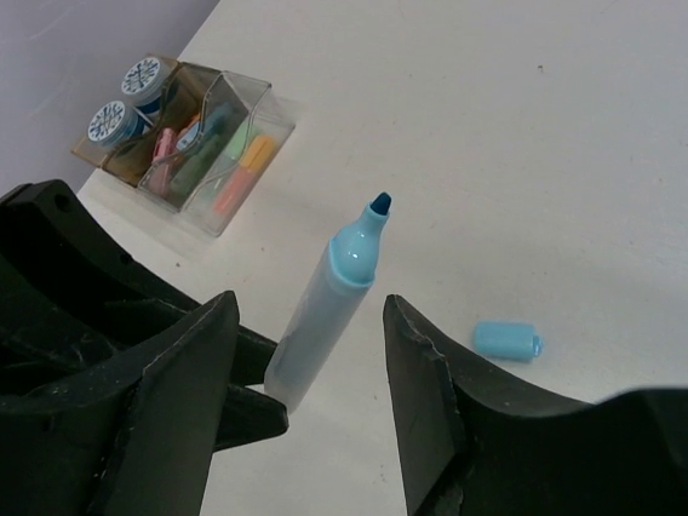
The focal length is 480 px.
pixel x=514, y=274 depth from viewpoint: 14 inches.
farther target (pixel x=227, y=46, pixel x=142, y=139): Pixel x=227, y=46.
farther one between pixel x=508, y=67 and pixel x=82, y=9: Pixel x=82, y=9.
